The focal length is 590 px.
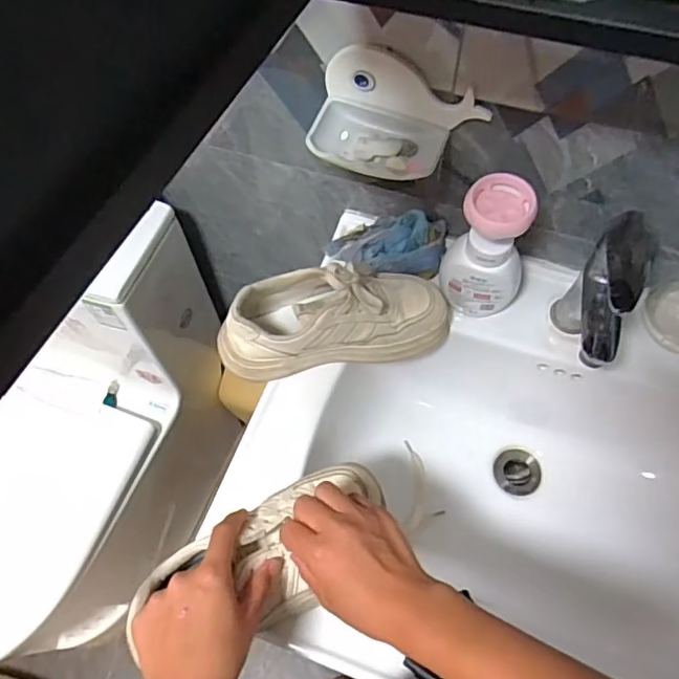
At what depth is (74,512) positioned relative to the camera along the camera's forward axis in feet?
2.887

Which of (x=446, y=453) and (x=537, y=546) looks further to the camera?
(x=446, y=453)

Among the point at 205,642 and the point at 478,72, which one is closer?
the point at 205,642

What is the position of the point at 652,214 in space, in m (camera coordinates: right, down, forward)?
(0.302, -0.121, 0.567)

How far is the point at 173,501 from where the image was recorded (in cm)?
107.0

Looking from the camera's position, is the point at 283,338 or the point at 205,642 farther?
the point at 283,338

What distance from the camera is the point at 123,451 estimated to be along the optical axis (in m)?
0.906

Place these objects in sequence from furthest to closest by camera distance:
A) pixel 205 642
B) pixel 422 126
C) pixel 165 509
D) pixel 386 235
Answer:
pixel 165 509 > pixel 386 235 > pixel 422 126 > pixel 205 642

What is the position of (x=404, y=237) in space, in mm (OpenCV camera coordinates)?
(72, -112, 643)

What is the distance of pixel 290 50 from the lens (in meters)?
0.558

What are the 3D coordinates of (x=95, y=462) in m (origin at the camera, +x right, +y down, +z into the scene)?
(-0.374, 0.189, 0.900)

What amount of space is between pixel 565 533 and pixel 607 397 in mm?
163

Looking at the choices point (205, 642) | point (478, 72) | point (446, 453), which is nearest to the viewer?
point (205, 642)

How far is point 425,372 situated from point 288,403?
225 mm

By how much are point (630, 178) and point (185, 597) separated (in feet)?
1.725

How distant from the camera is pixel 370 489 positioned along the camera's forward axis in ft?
1.730

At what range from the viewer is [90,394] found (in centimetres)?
94.9

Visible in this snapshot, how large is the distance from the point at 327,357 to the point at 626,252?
11.68 inches

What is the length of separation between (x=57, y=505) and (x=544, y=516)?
697mm

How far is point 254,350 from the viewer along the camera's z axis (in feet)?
1.915

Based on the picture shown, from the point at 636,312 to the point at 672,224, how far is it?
11.2 cm

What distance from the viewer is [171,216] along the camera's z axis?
772 millimetres

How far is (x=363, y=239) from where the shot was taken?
664 mm
